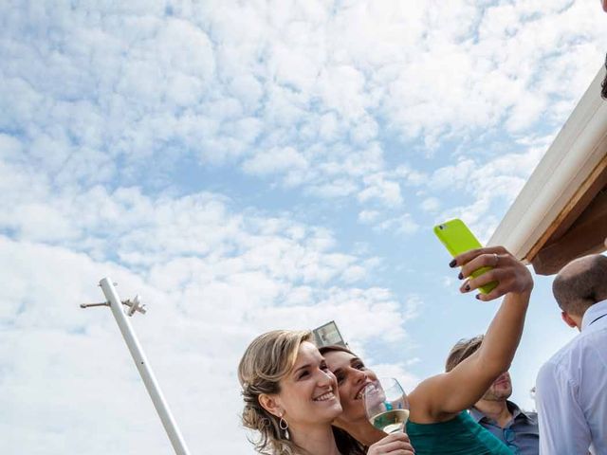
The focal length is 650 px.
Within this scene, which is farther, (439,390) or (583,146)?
(583,146)

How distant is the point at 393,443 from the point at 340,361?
3.10ft

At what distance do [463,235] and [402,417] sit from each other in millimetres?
777

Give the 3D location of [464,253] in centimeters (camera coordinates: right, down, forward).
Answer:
(51, 8, 206)

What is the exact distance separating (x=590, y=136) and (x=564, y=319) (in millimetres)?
955

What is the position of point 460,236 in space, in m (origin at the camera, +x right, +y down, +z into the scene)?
(0.53, 0.03, 2.19)

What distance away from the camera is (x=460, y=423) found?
2.74 m

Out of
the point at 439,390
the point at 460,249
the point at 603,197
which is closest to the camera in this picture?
the point at 460,249

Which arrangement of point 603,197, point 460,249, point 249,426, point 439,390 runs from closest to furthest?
point 460,249 < point 439,390 < point 249,426 < point 603,197

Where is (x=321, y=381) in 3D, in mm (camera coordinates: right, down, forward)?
(82, 686, 2885)

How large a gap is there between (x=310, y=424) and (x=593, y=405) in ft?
3.95

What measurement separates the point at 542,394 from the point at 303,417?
104 cm

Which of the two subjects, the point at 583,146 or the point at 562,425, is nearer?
the point at 562,425

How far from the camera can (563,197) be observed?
3.68 meters

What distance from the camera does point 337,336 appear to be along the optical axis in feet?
28.5

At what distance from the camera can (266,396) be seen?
3.05 m

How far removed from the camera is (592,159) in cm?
332

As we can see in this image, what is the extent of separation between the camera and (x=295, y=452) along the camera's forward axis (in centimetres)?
301

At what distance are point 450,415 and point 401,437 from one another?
0.58 m

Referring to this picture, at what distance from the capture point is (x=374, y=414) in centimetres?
253

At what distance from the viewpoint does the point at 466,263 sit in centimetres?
207

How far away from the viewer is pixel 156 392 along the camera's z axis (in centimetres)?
962

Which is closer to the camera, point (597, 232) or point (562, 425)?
point (562, 425)
